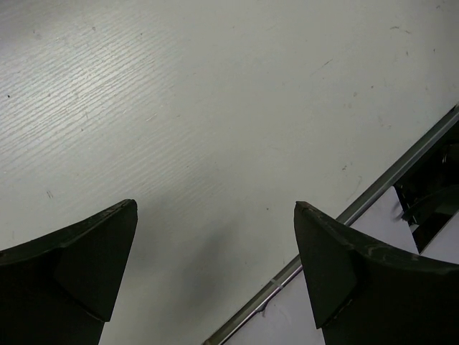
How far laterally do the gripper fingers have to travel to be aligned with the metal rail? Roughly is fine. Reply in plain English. That's 0.04m to the right.
